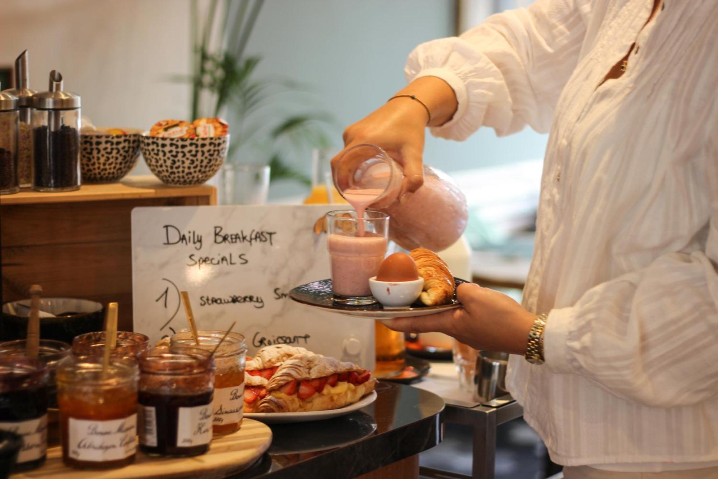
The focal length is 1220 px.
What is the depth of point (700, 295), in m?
1.242
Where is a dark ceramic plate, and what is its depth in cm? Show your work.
Location: (364, 311)
Endpoints: (289, 296), (458, 306)
Apparent span = √((458 − 289)² + (306 − 296)²) = 169 px
Physical span ≈ 19.3 cm
Depth = focal length × physical span ÷ apparent span = 1220 × 19.3 ÷ 169 = 139.3 cm
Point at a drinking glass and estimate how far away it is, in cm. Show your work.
Location: (355, 253)
Endpoints: (350, 303), (356, 212)
Apparent span = √((356 − 350)² + (303 − 212)²) = 91 px
Physical span ≈ 10.7 cm
Depth = focal length × physical span ÷ apparent span = 1220 × 10.7 ÷ 91 = 143.5 cm
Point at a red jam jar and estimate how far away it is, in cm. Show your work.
Location: (97, 412)
Endpoints: (94, 356), (100, 468)
Apparent span = √((100 − 94)² + (468 − 356)²) = 112 px
Physical span ≈ 10.8 cm
Depth = focal length × physical span ÷ apparent span = 1220 × 10.8 ÷ 112 = 117.6 cm
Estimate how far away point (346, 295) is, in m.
1.425
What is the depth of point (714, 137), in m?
1.228
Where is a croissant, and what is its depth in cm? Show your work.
Location: (315, 385)
Endpoints: (259, 402), (372, 377)
Apparent span = √((372 − 259)² + (402 − 377)²) = 116 px
Physical span ≈ 13.5 cm
Depth = focal length × physical span ÷ apparent span = 1220 × 13.5 ÷ 116 = 142.0 cm
